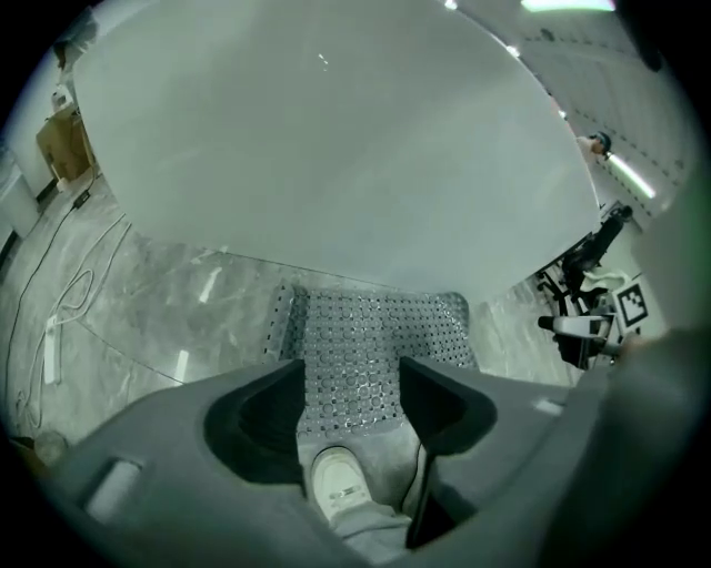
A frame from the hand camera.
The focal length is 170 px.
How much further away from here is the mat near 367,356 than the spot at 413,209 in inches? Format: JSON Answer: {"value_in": 2.7}
